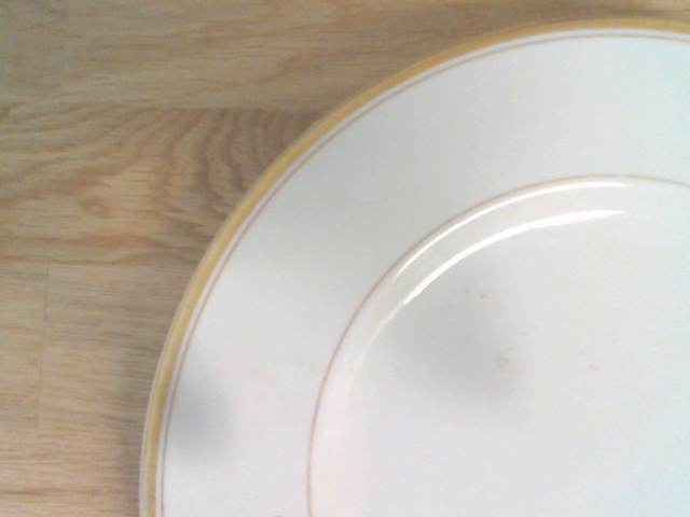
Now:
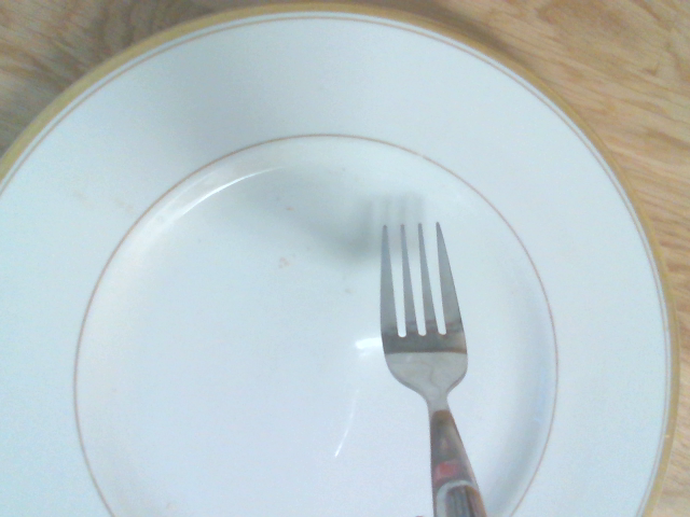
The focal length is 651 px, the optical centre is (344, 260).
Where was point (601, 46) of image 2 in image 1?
out of view
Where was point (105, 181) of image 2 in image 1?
[277, 346]
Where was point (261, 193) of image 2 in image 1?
[446, 290]
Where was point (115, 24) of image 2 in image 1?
[219, 168]
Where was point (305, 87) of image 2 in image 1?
[456, 151]
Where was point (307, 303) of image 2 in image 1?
[550, 399]
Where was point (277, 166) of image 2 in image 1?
[453, 252]
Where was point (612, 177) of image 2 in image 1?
out of view
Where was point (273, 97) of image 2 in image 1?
[424, 177]
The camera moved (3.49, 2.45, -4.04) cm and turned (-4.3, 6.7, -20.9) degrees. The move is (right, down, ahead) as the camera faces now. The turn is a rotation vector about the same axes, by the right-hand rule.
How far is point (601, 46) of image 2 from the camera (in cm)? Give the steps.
Match in image 1: out of view, so can't triangulate
Estimated depth ≈ 25.7 cm
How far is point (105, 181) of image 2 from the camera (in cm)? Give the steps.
Match in image 1: (277, 346)
Lens distortion: small
Corrected for the turn = (277, 346) rotated by (4.3, -6.7, 20.9) degrees = (183, 255)
Disparity in x = 183 − 105 = 78 px
Pixels from centre = 183 − 344 = -161 px
Depth = (focal length × move right − pixels from centre × move ahead) / disparity = (651 × 3.49 − (-161) × (-4.04)) / 78 = (2271.99 − 650.44) / 78 = 1621.55 / 78 = 20.8 cm
